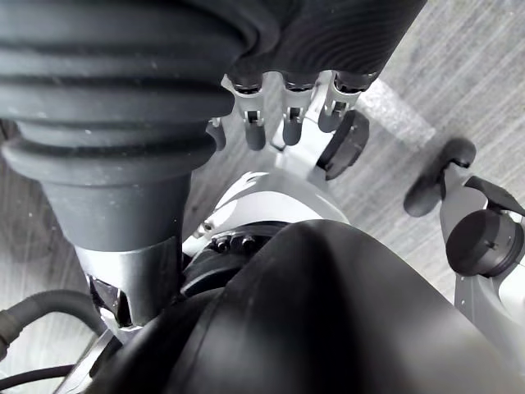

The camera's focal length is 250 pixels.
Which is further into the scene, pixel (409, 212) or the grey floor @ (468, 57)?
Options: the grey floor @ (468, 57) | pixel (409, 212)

pixel (409, 212)

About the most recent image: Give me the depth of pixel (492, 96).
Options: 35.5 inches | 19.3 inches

19.3 inches

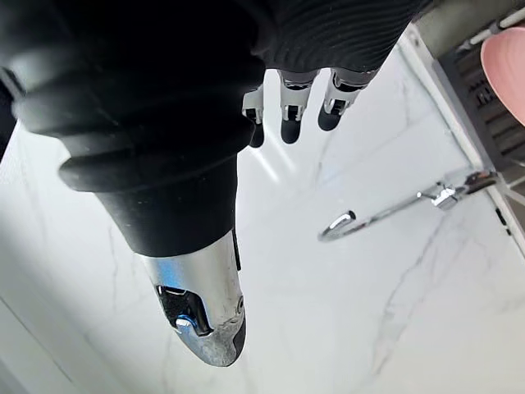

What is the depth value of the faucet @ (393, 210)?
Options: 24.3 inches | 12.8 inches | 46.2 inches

24.3 inches

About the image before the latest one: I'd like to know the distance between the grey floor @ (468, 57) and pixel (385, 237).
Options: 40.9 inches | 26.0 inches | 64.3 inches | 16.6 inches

16.6 inches

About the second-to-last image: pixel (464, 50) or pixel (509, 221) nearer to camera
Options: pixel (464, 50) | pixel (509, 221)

pixel (509, 221)

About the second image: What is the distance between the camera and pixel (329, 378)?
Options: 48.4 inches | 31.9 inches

31.9 inches

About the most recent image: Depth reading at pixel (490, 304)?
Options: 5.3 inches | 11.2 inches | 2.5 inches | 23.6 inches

23.6 inches

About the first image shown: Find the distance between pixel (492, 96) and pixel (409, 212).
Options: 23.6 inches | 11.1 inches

11.1 inches

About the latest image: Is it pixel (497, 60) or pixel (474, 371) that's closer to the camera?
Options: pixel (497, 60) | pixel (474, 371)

pixel (497, 60)

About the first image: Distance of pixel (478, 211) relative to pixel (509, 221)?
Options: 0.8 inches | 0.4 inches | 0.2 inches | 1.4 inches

1.4 inches

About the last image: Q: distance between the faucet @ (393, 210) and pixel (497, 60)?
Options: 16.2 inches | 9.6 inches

16.2 inches

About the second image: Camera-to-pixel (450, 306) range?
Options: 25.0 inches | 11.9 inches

25.0 inches

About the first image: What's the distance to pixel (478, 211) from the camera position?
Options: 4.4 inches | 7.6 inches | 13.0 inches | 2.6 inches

13.0 inches

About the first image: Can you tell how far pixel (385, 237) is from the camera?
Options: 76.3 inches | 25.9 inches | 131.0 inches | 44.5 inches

25.9 inches

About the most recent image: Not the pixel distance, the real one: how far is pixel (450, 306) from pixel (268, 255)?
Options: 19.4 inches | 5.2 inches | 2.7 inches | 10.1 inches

19.4 inches

